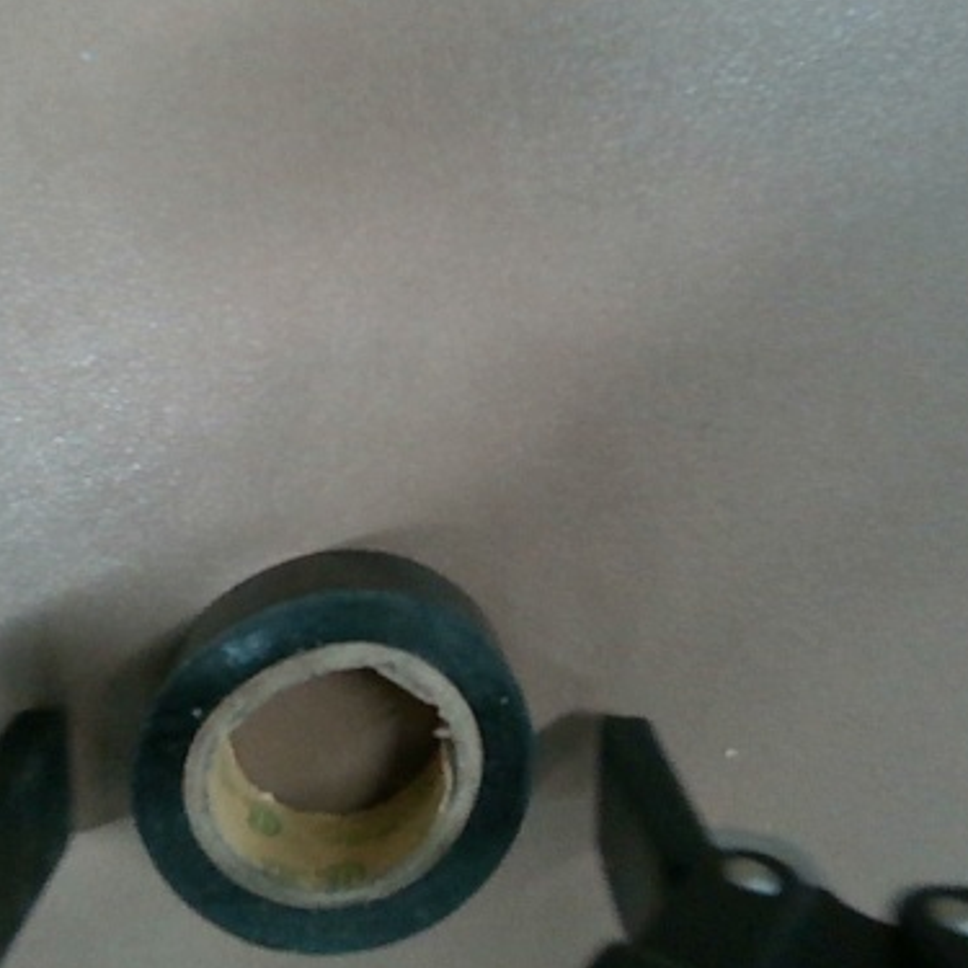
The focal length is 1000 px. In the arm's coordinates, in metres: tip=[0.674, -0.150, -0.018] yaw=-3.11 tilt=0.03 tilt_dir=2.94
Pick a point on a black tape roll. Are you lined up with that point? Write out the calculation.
Black tape roll: pixel (339, 749)
Going straight down, the gripper lands at: (332, 789)
Offset right in the picture ≈ 0.002 m
Offset up in the picture ≈ 0.013 m
Picture right, in the arm's axes = (cos(yaw), sin(yaw)) = (cos(-3.11), sin(-3.11)) = (-1.000, -0.032)
Picture up, in the arm's axes = (-sin(yaw), cos(yaw)) = (0.032, -1.000)
Move = offset right * picture right + offset up * picture up = 0.002 * (-1.000, -0.032) + 0.013 * (0.032, -1.000) = (-0.002, -0.013) m
Goal = tip + move = (0.674, -0.150) + (-0.002, -0.013) = (0.672, -0.163) m
Distance to move = sqrt((-0.002)^2 + (-0.013)^2) = 0.013 m
Lined up (within 0.02 m)? 0.013 < 0.02, so yes
